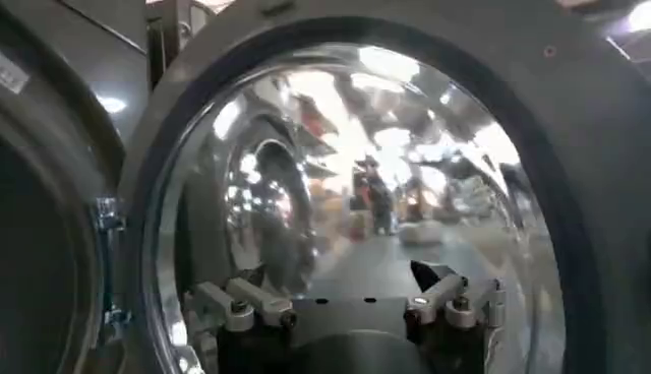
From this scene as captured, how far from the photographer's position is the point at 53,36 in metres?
0.369

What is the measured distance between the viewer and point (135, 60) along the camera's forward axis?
474 millimetres

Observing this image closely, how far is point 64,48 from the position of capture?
1.243ft

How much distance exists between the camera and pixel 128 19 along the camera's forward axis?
463 millimetres
